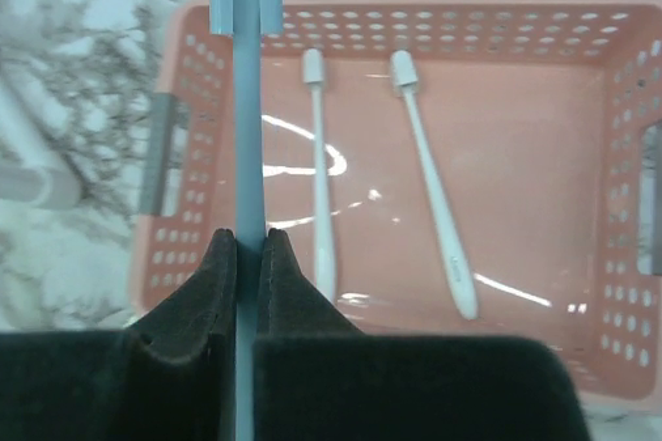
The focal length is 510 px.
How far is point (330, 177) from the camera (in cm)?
37.4
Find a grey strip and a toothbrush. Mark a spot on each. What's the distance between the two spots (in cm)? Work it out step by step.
Grey strip: pixel (162, 110), depth ≈ 33.2 cm
Toothbrush: pixel (403, 75), depth ≈ 35.2 cm
Gap in the image plane ≈ 16.3 cm
Depth gap = 35.2 − 33.2 = 2.0 cm
Distance = √(gap in the image plane² + depth gap²) = √(16.3² + 2.0²) = 16.4 cm
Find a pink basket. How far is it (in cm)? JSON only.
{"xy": [543, 94], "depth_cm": 34.5}
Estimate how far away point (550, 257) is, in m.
0.329
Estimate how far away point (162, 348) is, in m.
0.070
